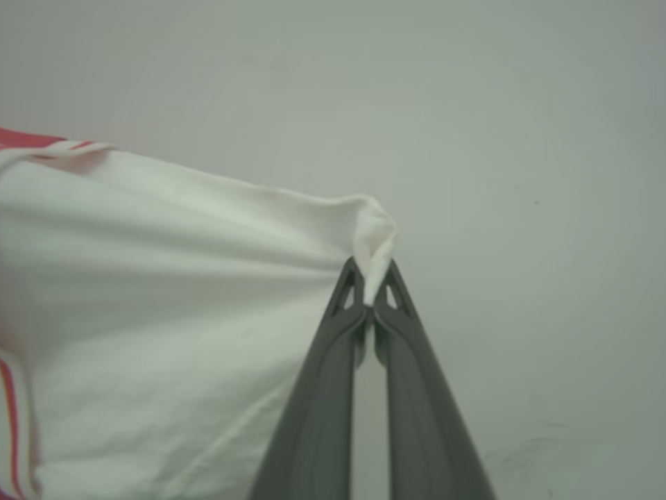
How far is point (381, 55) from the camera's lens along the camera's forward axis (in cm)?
30.8

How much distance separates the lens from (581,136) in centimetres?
30.9

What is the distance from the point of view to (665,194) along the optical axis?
1.018 ft

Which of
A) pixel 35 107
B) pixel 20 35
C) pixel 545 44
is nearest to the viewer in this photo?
pixel 35 107

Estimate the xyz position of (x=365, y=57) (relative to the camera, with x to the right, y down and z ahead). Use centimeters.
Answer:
(3.0, -17.7, 30.7)

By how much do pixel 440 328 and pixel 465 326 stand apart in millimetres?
27

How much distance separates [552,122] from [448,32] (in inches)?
5.26

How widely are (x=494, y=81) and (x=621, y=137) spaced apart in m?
0.145

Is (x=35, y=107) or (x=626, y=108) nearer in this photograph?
(x=35, y=107)

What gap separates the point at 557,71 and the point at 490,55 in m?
0.069

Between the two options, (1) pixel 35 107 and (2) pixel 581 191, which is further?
(2) pixel 581 191

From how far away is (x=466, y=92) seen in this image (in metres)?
0.309

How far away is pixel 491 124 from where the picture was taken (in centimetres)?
31.0

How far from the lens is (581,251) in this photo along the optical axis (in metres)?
0.320

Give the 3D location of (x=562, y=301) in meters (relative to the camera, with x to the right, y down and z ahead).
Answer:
(0.240, 0.054, 0.330)

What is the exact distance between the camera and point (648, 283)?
0.327 meters

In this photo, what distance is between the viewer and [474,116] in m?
0.309

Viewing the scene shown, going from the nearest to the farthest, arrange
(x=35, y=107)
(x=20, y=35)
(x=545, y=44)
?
1. (x=35, y=107)
2. (x=20, y=35)
3. (x=545, y=44)

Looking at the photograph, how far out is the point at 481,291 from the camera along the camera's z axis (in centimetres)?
30.3

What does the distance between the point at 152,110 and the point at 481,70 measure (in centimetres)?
28.2

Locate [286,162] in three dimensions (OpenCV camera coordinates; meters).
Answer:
(-0.034, -0.065, 0.254)

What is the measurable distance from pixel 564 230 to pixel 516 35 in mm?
195
